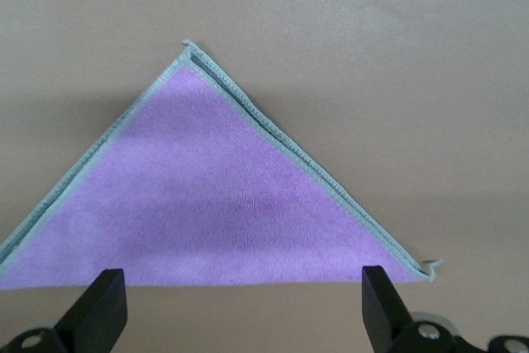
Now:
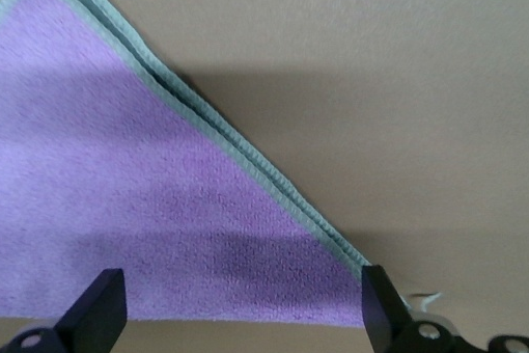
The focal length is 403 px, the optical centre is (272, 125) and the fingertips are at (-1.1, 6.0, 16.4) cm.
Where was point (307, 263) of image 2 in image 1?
[354, 241]
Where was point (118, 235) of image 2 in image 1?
[228, 226]
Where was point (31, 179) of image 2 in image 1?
[171, 190]
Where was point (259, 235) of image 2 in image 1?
[324, 223]
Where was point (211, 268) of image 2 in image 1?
[291, 246]
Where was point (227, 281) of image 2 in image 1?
[302, 255]
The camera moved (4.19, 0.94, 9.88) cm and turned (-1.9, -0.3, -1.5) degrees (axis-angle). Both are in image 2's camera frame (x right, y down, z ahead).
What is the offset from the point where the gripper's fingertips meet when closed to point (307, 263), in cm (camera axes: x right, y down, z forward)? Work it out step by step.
Same point in image 1: (354, 241)
Lens distortion: small
Without the rotation = (354, 241) rotated by (1.9, 0.3, 1.5) degrees = (353, 229)
Parallax in x = 353 − 307 = 46 px
Pixels from centre = 353 − 272 = 81 px
Depth = (focal length × move right − pixels from centre × move ahead) ÷ parallax = (403 × 4.19 − 81 × 9.88) ÷ 46 = (1688.57 − 800.28) ÷ 46 = 888.29 ÷ 46 = 19.3 cm
Right of the camera = (x − centre x) × depth ÷ focal length = (307 − 272) × 19.3 ÷ 403 = 1.7 cm
Down from the camera = (y − centre y) × depth ÷ focal length = (263 − 125) × 19.3 ÷ 403 = 6.6 cm
Offset = (right, down, depth) − fingertips = (1.7, 6.6, 19.3) − (-1.1, 6.0, 16.4) = (2.8, 0.6, 2.9) cm
Is that point where the fingertips would close? no
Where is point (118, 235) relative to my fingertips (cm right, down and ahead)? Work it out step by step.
Same point in image 1: (228, 226)
Lens distortion: small
Without the rotation = (228, 226) rotated by (1.9, 0.3, 1.5) degrees = (228, 211)
Parallax in x = 228 − 118 = 110 px
Pixels from centre = 228 − 272 = -44 px
Depth = (focal length × move right − pixels from centre × move ahead) ÷ parallax = (403 × 4.19 − (-44) × 9.88) ÷ 110 = (1688.57 − (-434.72)) ÷ 110 = 2123.29 ÷ 110 = 19.3 cm
Right of the camera = (x − centre x) × depth ÷ focal length = (118 − 272) × 19.3 ÷ 403 = -7.4 cm
Down from the camera = (y − centre y) × depth ÷ focal length = (235 − 125) × 19.3 ÷ 403 = 5.3 cm
Offset = (right, down, depth) − fingertips = (-7.4, 5.3, 19.3) − (-1.1, 6.0, 16.4) = (-6.3, -0.7, 2.9) cm
Is that point where the fingertips would close? no
